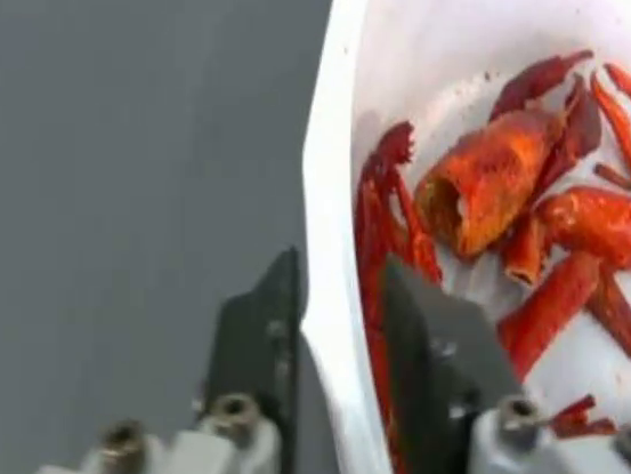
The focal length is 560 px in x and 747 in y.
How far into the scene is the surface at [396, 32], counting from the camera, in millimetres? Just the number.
184
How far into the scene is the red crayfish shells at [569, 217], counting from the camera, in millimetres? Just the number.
196
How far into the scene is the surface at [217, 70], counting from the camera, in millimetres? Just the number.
220
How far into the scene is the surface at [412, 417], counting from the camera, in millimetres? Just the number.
107
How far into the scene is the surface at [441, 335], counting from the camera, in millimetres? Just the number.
100
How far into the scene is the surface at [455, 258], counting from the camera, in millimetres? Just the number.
197
